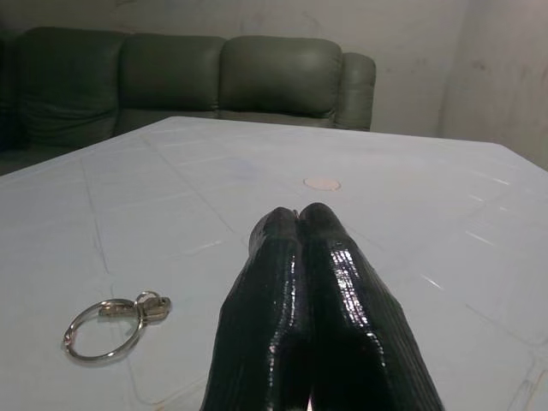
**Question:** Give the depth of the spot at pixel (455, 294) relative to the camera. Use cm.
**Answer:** 26.5 cm.

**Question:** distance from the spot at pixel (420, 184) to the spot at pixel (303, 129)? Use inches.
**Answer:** 14.3 in.

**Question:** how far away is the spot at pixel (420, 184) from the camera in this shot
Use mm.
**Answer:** 496 mm.

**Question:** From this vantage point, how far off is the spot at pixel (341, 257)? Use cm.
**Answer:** 7.0 cm.

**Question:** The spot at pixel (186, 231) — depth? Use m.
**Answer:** 0.327 m.

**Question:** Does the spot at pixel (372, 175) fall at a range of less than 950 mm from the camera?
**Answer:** Yes.

